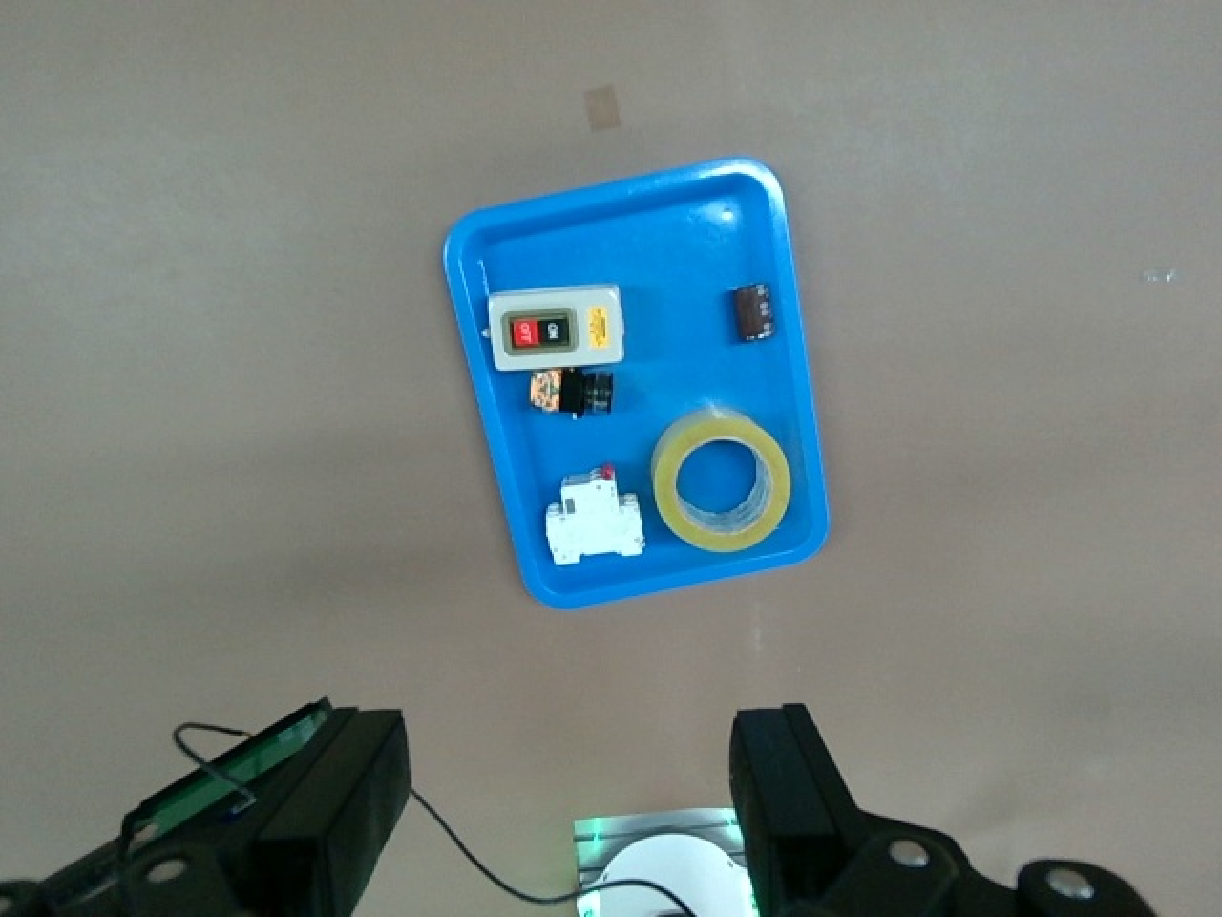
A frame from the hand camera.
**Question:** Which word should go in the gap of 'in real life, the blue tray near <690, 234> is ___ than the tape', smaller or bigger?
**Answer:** bigger

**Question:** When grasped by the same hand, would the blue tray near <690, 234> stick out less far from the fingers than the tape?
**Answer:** no

